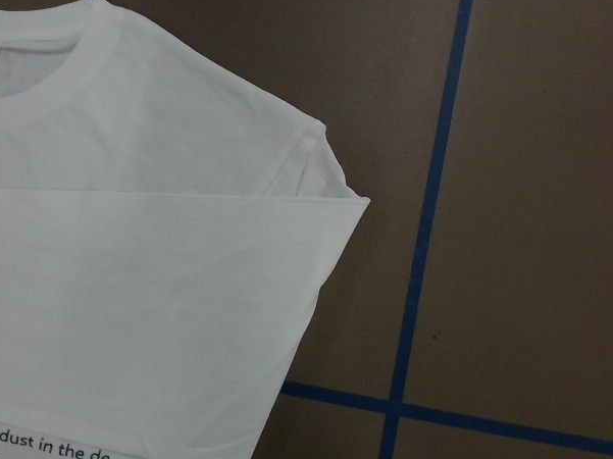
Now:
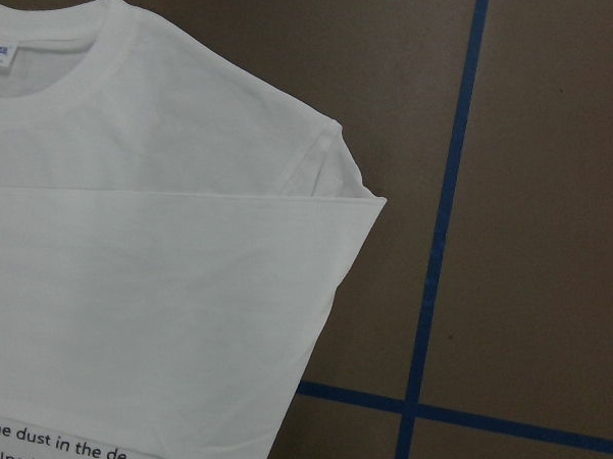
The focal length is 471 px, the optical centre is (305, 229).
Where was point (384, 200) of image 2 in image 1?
[367, 200]
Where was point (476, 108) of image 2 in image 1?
[460, 108]
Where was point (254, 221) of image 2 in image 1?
[238, 222]
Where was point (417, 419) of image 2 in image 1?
[401, 419]
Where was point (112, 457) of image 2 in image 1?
[96, 458]
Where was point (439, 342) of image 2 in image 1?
[423, 341]
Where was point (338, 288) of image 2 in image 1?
[321, 288]
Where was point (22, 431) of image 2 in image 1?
[5, 433]
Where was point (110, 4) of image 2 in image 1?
[93, 4]
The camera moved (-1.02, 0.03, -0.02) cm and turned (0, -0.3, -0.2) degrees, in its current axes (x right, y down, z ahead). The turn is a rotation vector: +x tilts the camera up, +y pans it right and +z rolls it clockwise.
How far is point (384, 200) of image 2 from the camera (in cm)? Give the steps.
In image 1: (367, 200)
Lens distortion: small
Without the rotation = (367, 200) rotated by (0, 0.3, 0.2) degrees = (370, 200)
Disparity in x = 370 − 384 = -14 px
Pixels from centre = 370 − 305 = 65 px
Depth = (focal length × move right − pixels from centre × move ahead) / disparity = (471 × (-1.02) − 65 × (-0.02)) / (-14) = (-480.42 − (-1.3)) / (-14) = -479.12 / (-14) = 34.2 cm
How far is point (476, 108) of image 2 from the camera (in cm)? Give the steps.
In image 1: (460, 108)
Lens distortion: small
Without the rotation = (460, 108) rotated by (0, 0.3, 0.2) degrees = (463, 108)
Disparity in x = 463 − 476 = -13 px
Pixels from centre = 463 − 305 = 158 px
Depth = (focal length × move right − pixels from centre × move ahead) / disparity = (471 × (-1.02) − 158 × (-0.02)) / (-13) = (-480.42 − (-3.16)) / (-13) = -477.26 / (-13) = 36.7 cm
